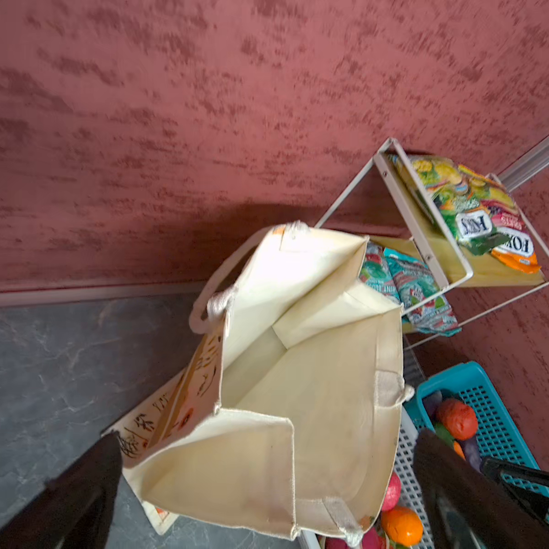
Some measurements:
> How far is it, along the gripper's heading, from the fingertips to the bag at (260, 443)?
A: 4.5 in
B: 9.6 in
A
> How far is it, along the gripper's heading, from the fingertips to the white handle at (214, 305)?
A: 22.6 in
B: 12.4 in
C: 6.8 in
C
> Measure the sideways offset of the white handle at (214, 305) from the jaws.
A: right by 1.7 in
B: left by 1.7 in
B
